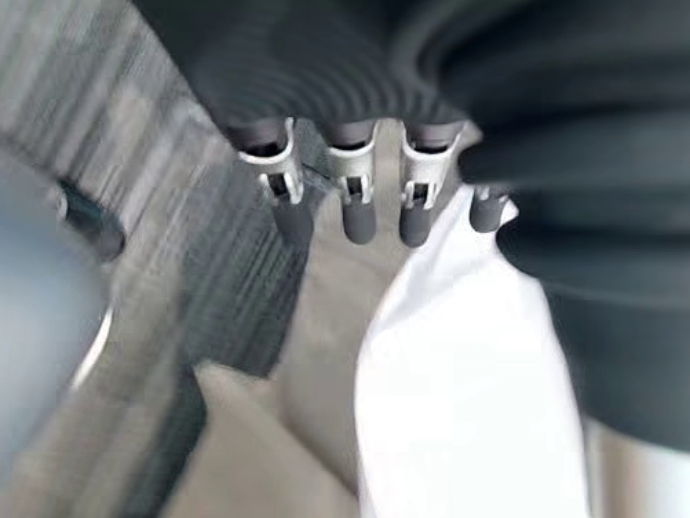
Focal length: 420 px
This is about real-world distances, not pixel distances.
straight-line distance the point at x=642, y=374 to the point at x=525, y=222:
28 mm
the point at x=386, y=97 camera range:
75 mm
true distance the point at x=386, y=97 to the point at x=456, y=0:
25 mm
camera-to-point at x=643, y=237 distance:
51 mm
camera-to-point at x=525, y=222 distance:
62 mm
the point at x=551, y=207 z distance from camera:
57 mm
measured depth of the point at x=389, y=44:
63 mm
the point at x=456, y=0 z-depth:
51 mm
